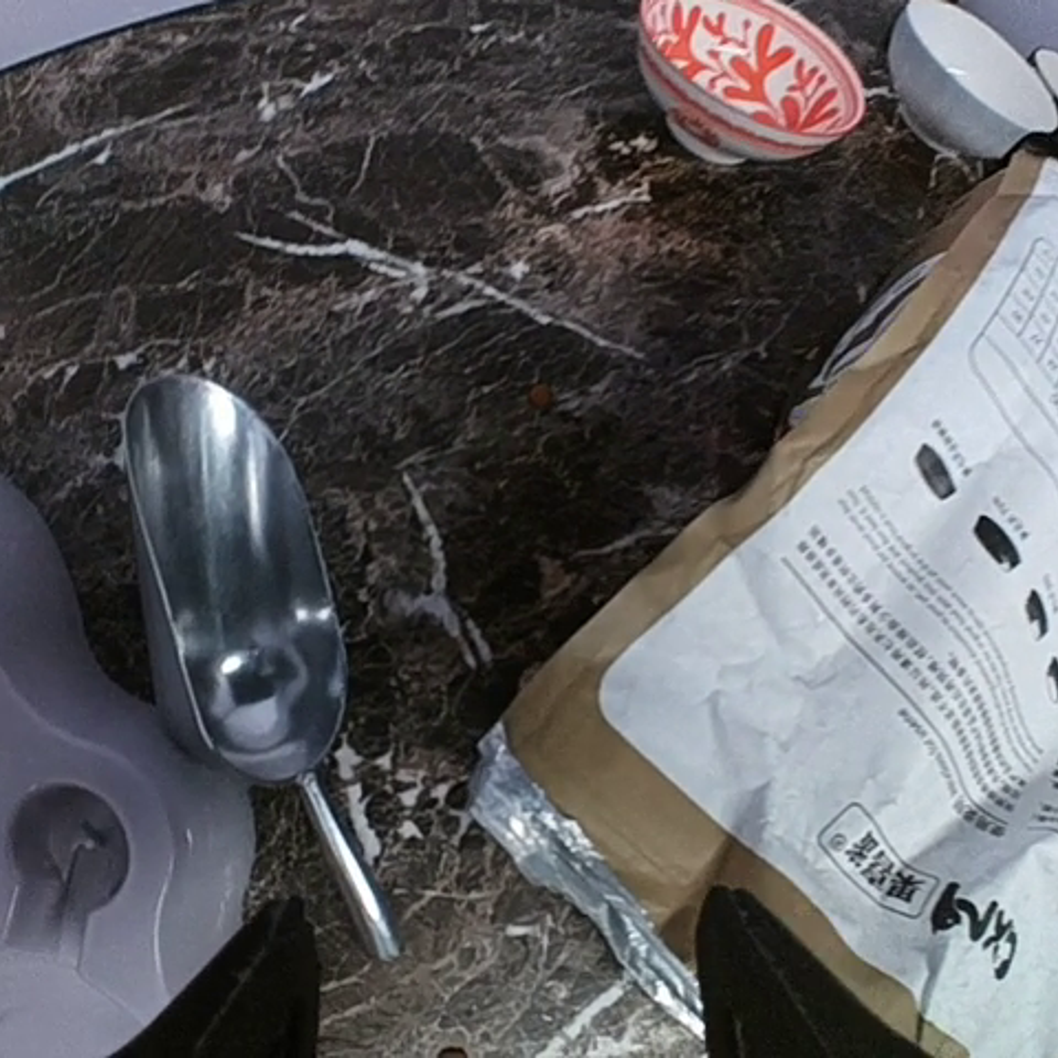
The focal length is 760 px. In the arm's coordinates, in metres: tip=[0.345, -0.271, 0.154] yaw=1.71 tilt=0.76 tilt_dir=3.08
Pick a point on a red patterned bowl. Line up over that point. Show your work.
Red patterned bowl: at (754, 82)
Where the gripper would land: (422, 844)
Gap right in the image ~ 0.158 m
Gap up in the image ~ 0.346 m
Image right, in the arm's axes = (cos(yaw), sin(yaw)) = (cos(1.71), sin(1.71)) = (-0.139, 0.990)
Image up, in the arm's axes = (-sin(yaw), cos(yaw)) = (-0.990, -0.139)
Move = gap right * image right + gap up * image up = 0.158 * (-0.139, 0.990) + 0.346 * (-0.990, -0.139) = (-0.365, 0.108) m
Goal = tip + move = (0.345, -0.271) + (-0.365, 0.108) = (-0.020, -0.163) m
Length of the move = sqrt((-0.365)**2 + 0.108**2) = 0.381 m
Lined up to begin with (within 0.02 m)? 0.381 >= 0.02, so no
